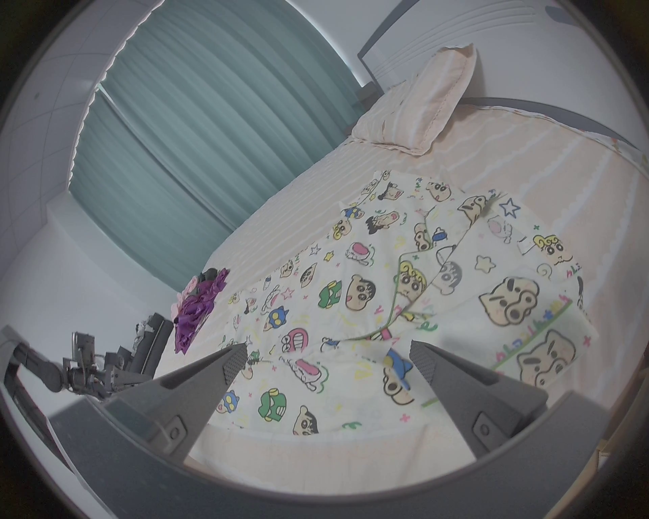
1. Compute the depth of the surface at (325, 234) in camera coordinates. Reply in plain English.
The surface at (325, 234) sits about 0.390 m away.
2. Less than 0.1 m between the lens and the surface at (310, 257)? Reply YES or NO.
NO
3. distance from the surface at (223, 369) to the surface at (349, 105)? Reply in plain English.
Approximately 1.771 m.
4. i need the depth for the surface at (291, 372)
Reply in plain English.
Around 0.196 m.
